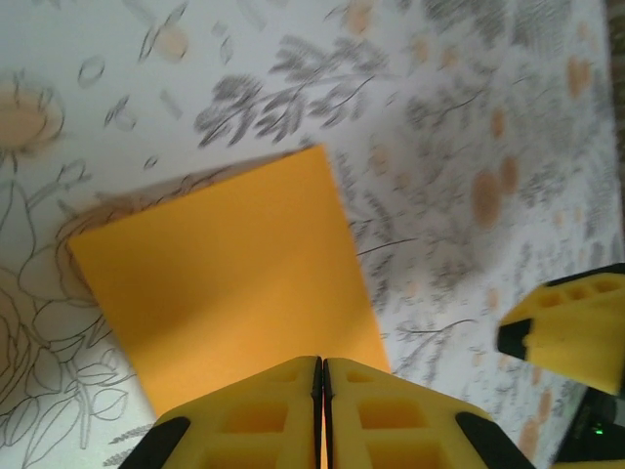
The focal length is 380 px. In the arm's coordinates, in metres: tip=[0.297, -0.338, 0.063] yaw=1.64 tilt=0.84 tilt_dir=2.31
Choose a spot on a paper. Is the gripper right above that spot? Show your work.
Paper: pixel (225, 264)
Where the gripper would land: (232, 340)
Offset right in the picture ≈ -0.004 m
Offset up in the picture ≈ 0.026 m
Picture right, in the arm's axes = (cos(yaw), sin(yaw)) = (cos(1.64), sin(1.64)) = (-0.069, 0.998)
Picture up, in the arm's axes = (-sin(yaw), cos(yaw)) = (-0.998, -0.069)
Move = offset right × picture right + offset up × picture up = -0.004 × (-0.069, 0.998) + 0.026 × (-0.998, -0.069) = (-0.026, -0.006) m
Goal = tip + move = (0.297, -0.338) + (-0.026, -0.006) = (0.271, -0.344) m
Distance to move = √((-0.026)² + (-0.006)²) = 0.027 m
Lined up (within 0.02 m)? 0.027 ≥ 0.02, so no
